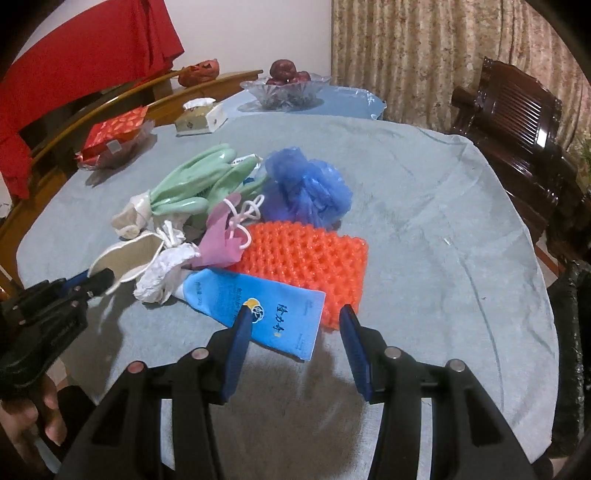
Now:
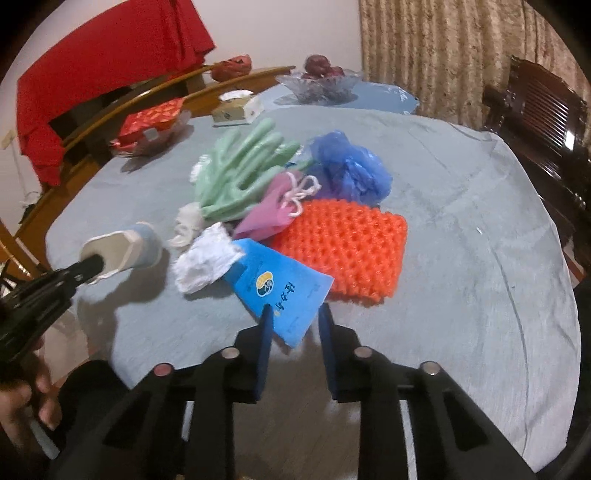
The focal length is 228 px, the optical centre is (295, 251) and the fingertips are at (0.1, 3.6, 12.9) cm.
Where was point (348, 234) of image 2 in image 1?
[303, 264]
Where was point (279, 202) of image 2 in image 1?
[226, 231]
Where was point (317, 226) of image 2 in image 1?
[271, 255]
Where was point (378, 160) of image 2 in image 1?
[337, 174]
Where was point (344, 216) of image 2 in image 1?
[298, 243]
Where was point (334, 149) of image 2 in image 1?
[289, 166]
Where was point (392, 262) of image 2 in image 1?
[351, 290]
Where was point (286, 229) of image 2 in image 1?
[239, 262]
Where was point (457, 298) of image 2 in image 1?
[423, 314]
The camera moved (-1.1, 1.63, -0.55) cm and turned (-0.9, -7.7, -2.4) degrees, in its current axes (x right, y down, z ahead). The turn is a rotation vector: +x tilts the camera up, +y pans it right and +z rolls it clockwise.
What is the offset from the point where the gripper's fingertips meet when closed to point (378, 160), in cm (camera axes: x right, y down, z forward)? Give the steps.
Match in image 1: (337, 174)
Lens distortion: too large to triangulate
Depth by eye ≈ 19.1 cm
Right of the camera ≈ 7.7 cm
Down from the camera ≈ -8.6 cm
Offset = (right, down, depth) − fingertips = (7.7, -8.6, 19.1) − (0.1, 3.6, 12.9) = (7.6, -12.2, 6.2) cm
Would closing now pinch that exact spot? no
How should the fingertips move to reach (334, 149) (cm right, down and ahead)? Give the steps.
Match in image 1: (289, 166)
Lens distortion: too large to triangulate
Depth by eye ≈ 18.5 cm
Right of the camera ≈ 3.4 cm
Down from the camera ≈ -9.1 cm
Offset = (right, down, depth) − fingertips = (3.4, -9.1, 18.5) − (0.1, 3.6, 12.9) = (3.3, -12.7, 5.6) cm
Would closing now pinch that exact spot? no
